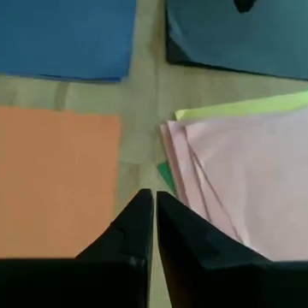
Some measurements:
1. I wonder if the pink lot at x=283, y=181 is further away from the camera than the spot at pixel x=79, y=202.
yes
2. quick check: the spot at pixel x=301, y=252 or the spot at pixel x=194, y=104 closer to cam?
the spot at pixel x=301, y=252
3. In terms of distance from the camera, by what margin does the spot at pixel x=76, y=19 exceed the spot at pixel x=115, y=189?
around 3.3 in
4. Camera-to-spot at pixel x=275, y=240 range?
around 9.3 in
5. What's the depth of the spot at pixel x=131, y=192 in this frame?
around 9.1 in
